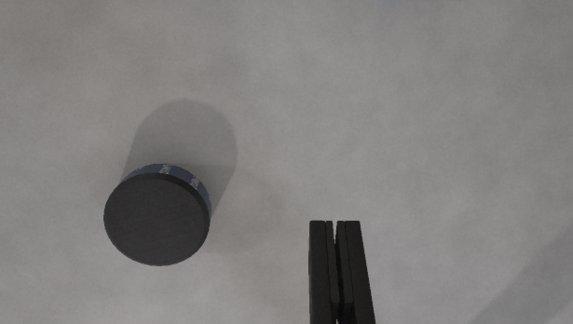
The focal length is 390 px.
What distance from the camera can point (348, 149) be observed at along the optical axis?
35.7 centimetres

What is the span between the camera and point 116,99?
1.054ft

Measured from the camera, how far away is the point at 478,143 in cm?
37.1

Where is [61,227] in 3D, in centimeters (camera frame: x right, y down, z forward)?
(-20.0, 5.9, 34.5)

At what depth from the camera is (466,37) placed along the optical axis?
0.34m

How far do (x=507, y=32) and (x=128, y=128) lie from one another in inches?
13.36

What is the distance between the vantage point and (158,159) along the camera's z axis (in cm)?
33.9

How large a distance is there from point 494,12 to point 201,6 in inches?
9.73

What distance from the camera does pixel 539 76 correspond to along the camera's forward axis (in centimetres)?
36.0

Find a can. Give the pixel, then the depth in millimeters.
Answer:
(158, 215), 316 millimeters

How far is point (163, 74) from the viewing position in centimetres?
32.0

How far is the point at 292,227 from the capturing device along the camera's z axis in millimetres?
372

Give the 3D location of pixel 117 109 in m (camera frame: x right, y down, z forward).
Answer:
(-0.139, -0.043, 0.324)
